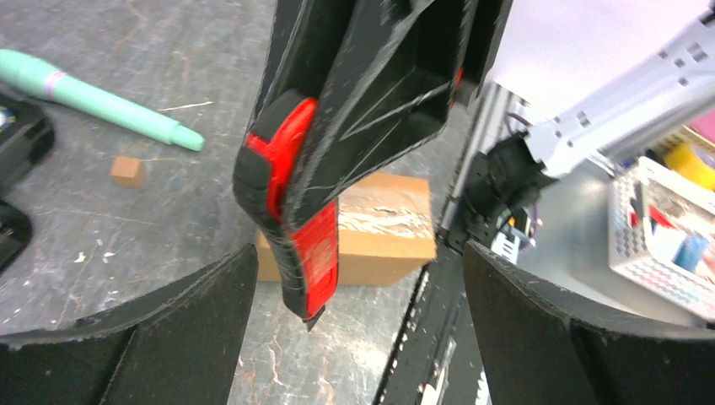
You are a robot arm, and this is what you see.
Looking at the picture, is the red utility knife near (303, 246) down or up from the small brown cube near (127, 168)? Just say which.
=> down
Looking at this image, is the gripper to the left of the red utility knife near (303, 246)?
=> No
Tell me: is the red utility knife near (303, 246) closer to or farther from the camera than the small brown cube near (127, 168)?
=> closer
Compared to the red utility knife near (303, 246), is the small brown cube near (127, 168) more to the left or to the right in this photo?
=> left
